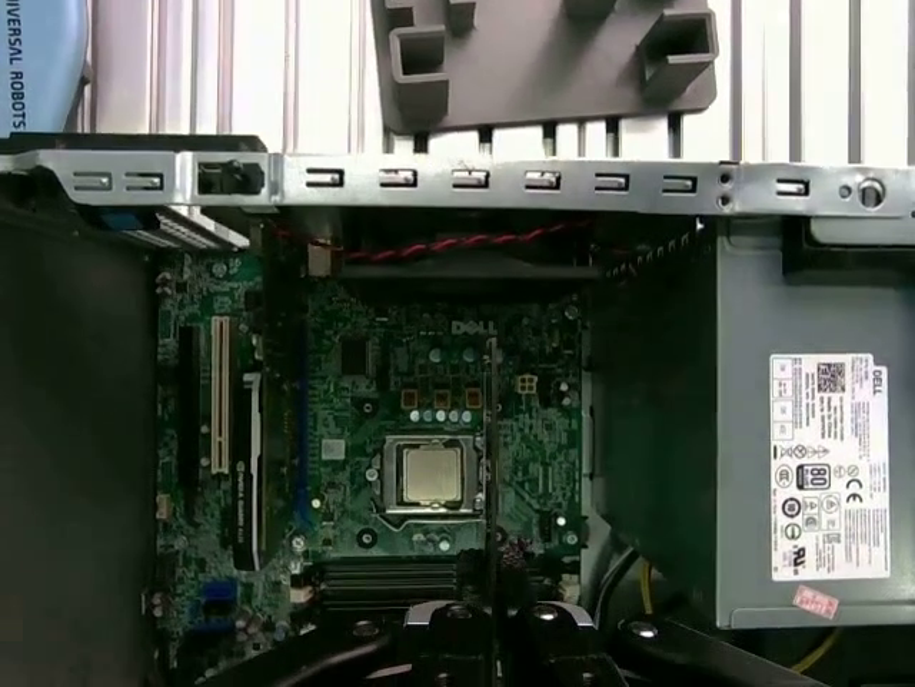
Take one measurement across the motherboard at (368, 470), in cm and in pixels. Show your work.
True size ~ 24.4 cm
Edge pixels: (157, 465), (581, 477)
Size in pixels = sqrt((581 - 157)**2 + (477 - 465)**2) = 424 px
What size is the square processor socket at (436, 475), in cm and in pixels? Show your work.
True size ~ 5.4 cm
Edge pixels: (383, 475), (478, 475)
Size in pixels = 478 - 383 = 95 px
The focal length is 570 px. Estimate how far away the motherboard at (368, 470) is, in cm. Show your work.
Distance from the camera = focal length * true size / size in pixels = 570 * 24.4 / 424 = 32.8 cm
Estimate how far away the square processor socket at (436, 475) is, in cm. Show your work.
Distance from the camera = focal length * true size / size in pixels = 570 * 5.4 / 95 = 32.4 cm
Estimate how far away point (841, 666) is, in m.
0.27
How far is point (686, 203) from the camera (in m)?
0.18
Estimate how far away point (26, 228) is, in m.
0.21
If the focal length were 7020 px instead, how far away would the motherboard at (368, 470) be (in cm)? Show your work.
Distance from the camera = focal length * true size / size in pixels = 7020 * 24.4 / 424 = 404.0 cm
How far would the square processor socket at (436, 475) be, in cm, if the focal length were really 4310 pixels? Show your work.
Distance from the camera = focal length * true size / size in pixels = 4310 * 5.4 / 95 = 245.0 cm
